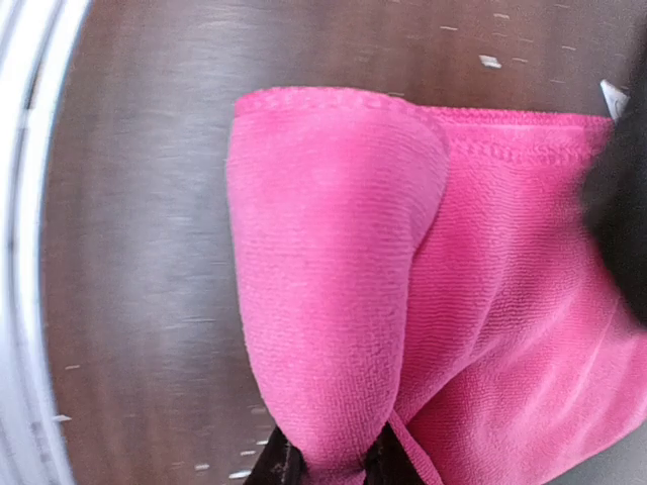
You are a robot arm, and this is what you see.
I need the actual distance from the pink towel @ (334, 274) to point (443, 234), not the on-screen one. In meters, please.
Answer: Around 0.047m, point to point.
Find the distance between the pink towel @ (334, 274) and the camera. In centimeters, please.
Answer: Its depth is about 6.5cm.
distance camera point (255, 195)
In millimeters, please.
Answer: About 68mm.
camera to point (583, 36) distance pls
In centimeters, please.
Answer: About 10.8cm from the camera.
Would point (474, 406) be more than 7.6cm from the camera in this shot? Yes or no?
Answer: Yes
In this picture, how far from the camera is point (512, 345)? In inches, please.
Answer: It's about 4.1in away.
